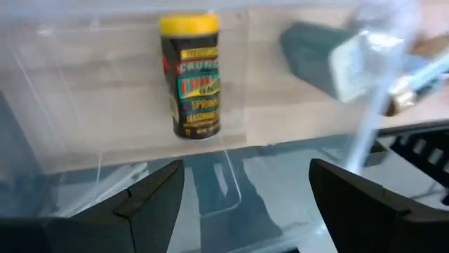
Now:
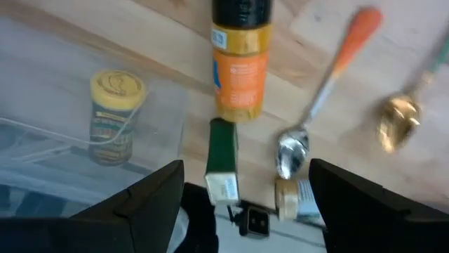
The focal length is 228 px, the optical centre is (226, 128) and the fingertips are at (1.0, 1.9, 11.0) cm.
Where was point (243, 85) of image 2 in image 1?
out of view
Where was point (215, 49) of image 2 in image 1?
out of view
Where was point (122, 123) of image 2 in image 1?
[210, 59]
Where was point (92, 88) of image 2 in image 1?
[166, 25]
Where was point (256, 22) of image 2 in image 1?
out of view
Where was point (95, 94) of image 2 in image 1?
[172, 25]
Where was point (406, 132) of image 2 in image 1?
out of view
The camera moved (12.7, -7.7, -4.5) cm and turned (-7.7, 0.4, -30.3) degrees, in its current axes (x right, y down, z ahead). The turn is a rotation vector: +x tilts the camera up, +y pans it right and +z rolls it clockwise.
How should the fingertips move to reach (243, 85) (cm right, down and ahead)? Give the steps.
In image 1: out of view, so can't triangulate
Estimated depth ~ 18.8 cm
Right of the camera = (x - centre x) * depth / focal length = (243 - 226) * 18.8 / 228 = 1.4 cm
Down from the camera = (y - centre y) * depth / focal length = (85 - 128) * 18.8 / 228 = -3.5 cm
Offset = (right, down, depth) - fingertips = (1.4, -3.5, 18.8) - (1.0, 1.9, 11.0) = (0.4, -5.4, 7.8) cm
Between the fingers? no
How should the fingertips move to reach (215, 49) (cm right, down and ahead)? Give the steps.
In image 1: out of view, so can't triangulate
Estimated depth ~ 17.6 cm
Right of the camera = (x - centre x) * depth / focal length = (215 - 226) * 17.6 / 228 = -0.8 cm
Down from the camera = (y - centre y) * depth / focal length = (49 - 128) * 17.6 / 228 = -6.1 cm
Offset = (right, down, depth) - fingertips = (-0.8, -6.1, 17.6) - (1.0, 1.9, 11.0) = (-1.8, -8.0, 6.6) cm
Between the fingers? no
